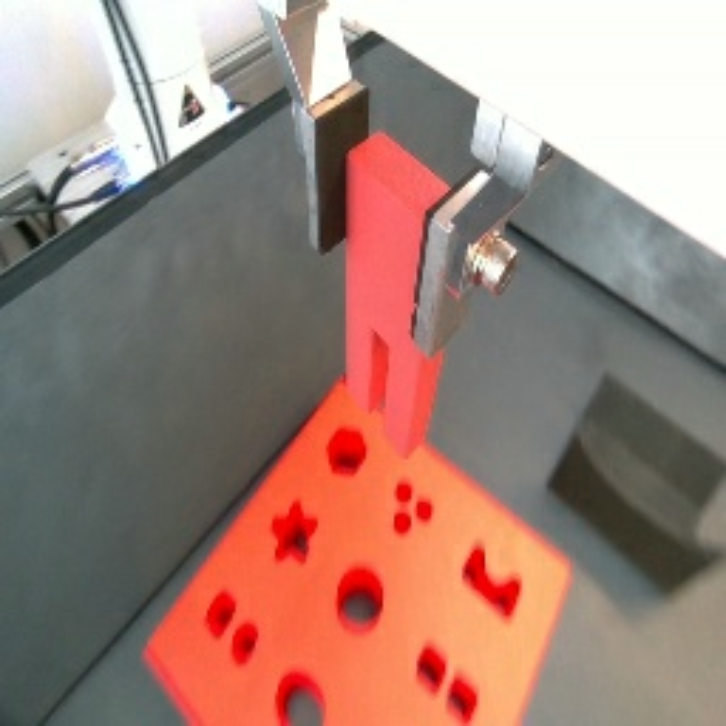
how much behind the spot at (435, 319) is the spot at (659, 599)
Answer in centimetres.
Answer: Something like 25.7 centimeters.
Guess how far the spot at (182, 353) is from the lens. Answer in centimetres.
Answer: That's 39.0 centimeters.
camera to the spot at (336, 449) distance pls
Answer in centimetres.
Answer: It's roughly 41.0 centimeters from the lens.
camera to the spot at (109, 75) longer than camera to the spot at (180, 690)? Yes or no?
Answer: yes
